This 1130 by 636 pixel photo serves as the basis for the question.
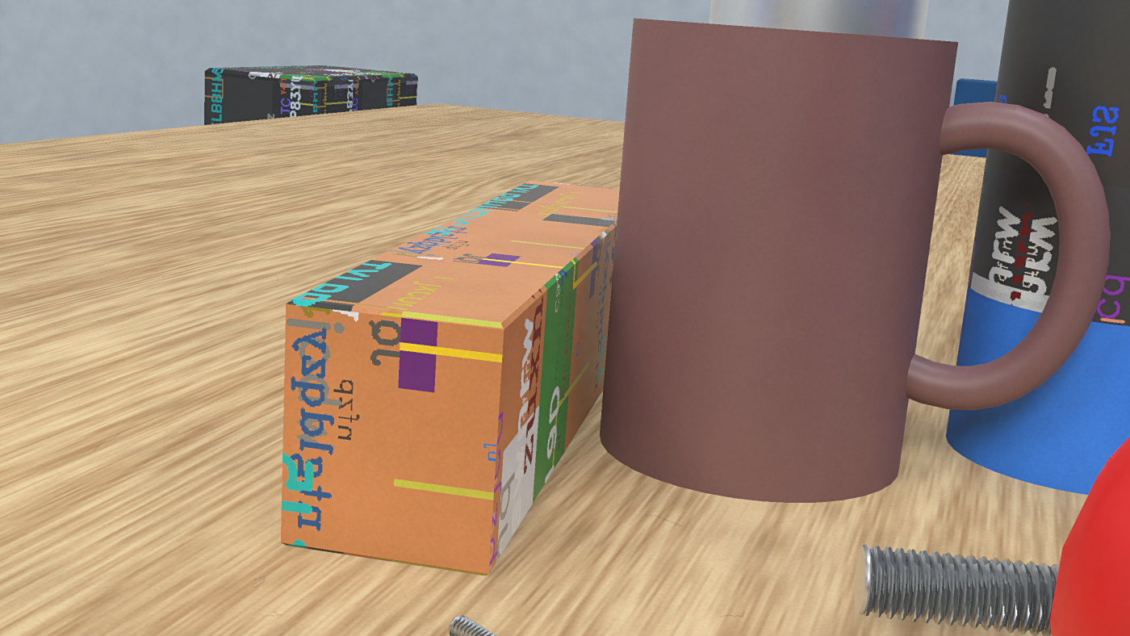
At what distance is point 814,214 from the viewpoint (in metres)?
0.260

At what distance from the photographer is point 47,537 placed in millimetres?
231

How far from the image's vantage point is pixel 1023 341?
278 millimetres

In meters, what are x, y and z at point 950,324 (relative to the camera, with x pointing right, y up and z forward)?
(0.138, -0.002, 0.461)

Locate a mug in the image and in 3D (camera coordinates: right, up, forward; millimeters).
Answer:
(806,257), at (49, 12, 262)

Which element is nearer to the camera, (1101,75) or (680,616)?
(680,616)

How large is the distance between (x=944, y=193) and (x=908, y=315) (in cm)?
61.2

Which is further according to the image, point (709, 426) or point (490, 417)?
point (709, 426)

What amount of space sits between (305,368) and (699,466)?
93 millimetres

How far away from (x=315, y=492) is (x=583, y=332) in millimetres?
90

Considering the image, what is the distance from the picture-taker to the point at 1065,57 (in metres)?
0.281

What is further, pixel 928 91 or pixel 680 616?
pixel 928 91

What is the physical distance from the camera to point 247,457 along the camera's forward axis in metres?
0.278

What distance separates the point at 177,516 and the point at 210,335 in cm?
13.6

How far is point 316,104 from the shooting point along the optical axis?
4.978 ft

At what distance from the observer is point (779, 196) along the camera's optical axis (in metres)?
0.259

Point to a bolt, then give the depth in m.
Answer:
(955, 589), 0.205 m

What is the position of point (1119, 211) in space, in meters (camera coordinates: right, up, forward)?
(0.121, 0.023, 0.279)

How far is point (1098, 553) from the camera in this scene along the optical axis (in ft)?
0.458
